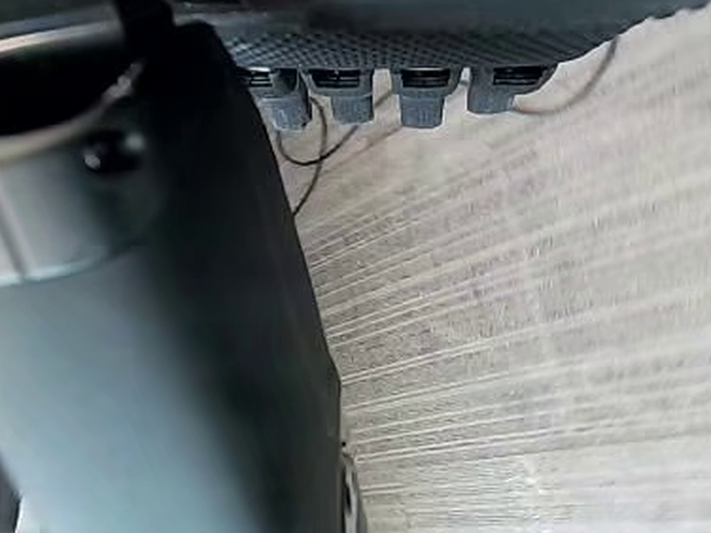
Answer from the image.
Q1. The spot at (653, 33) vs the spot at (295, 369): is the first one nearer the camera? (yes/no)
A1. No

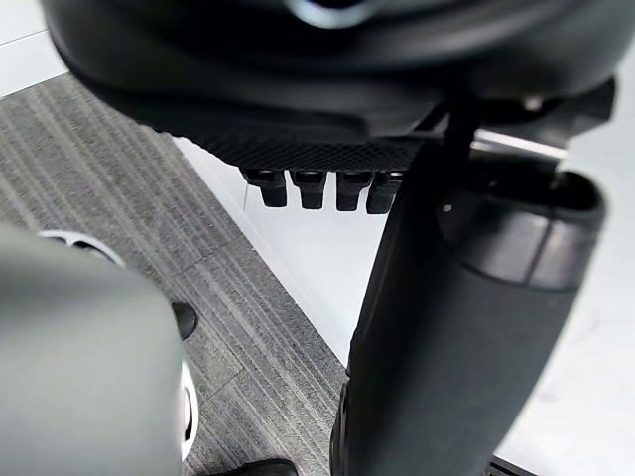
Q2. The spot at (39, 244) vs the spot at (427, 353): is the first one nearer the camera? (yes/no)
A2. No

